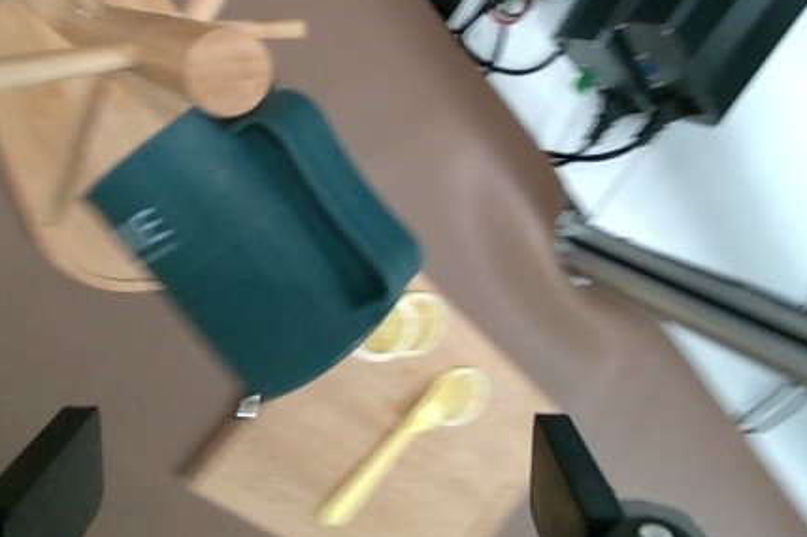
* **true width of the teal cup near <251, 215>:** 8.4cm
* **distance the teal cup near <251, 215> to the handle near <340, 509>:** 49.0cm
